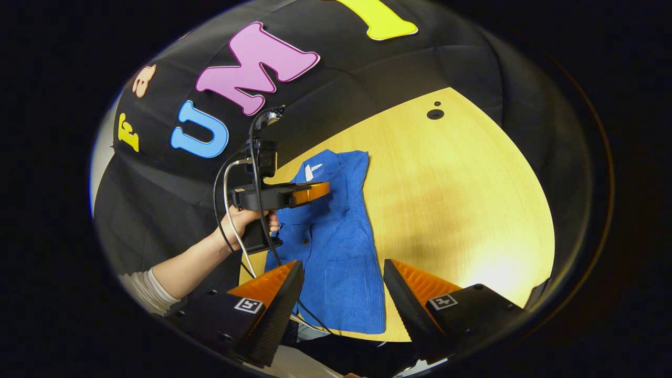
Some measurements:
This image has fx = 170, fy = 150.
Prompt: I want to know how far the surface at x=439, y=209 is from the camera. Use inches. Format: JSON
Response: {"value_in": 11.0}

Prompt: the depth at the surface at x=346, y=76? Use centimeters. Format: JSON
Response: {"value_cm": 39.2}

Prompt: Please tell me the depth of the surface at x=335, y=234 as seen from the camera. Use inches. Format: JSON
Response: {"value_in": 15.8}

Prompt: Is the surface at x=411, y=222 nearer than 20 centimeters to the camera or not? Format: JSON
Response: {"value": false}

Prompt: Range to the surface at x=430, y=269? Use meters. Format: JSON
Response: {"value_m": 0.235}

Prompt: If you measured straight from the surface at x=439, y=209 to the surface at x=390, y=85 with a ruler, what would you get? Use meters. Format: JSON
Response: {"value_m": 0.462}

